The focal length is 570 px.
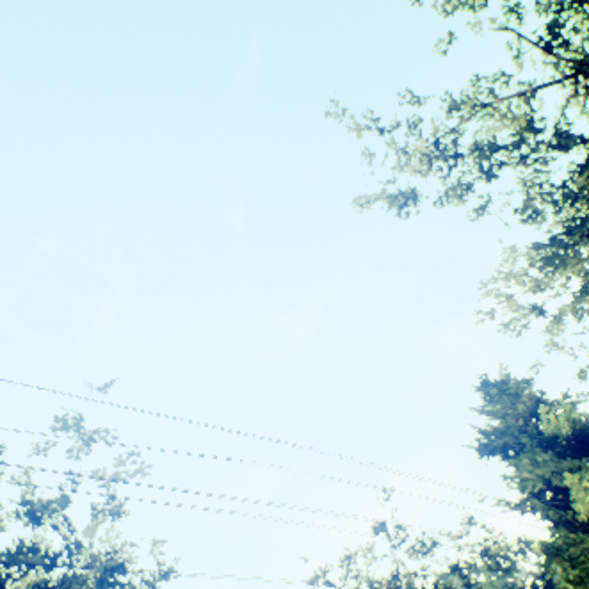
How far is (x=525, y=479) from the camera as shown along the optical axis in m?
21.9

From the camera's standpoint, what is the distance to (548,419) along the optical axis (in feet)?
76.0

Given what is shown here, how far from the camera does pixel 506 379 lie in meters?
24.4

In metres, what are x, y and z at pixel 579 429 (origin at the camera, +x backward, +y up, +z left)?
(-23.80, -5.66, -11.38)

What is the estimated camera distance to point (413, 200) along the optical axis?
20228 mm

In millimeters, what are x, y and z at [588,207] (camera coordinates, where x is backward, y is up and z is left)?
(-17387, 2266, -8115)

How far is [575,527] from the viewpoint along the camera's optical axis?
65.3ft

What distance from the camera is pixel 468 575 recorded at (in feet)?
143

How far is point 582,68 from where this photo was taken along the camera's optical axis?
16.8 metres

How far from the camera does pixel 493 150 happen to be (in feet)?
66.9

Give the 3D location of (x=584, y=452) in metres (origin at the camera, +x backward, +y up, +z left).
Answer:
(-22.06, -6.14, -10.80)

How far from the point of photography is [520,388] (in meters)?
23.8
